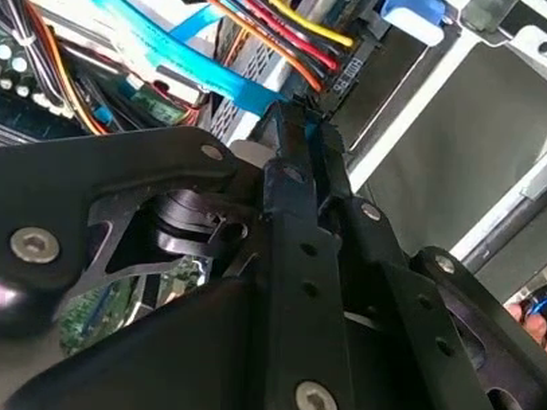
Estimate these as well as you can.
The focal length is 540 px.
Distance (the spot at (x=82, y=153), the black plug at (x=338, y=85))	8.2cm.
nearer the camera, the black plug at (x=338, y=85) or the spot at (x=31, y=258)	The spot at (x=31, y=258).
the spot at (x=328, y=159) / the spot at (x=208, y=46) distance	15.9cm.
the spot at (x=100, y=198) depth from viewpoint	8.4cm.
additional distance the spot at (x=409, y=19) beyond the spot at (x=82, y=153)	4.4cm.
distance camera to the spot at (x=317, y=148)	14.6cm.
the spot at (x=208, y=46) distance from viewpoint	27.5cm.
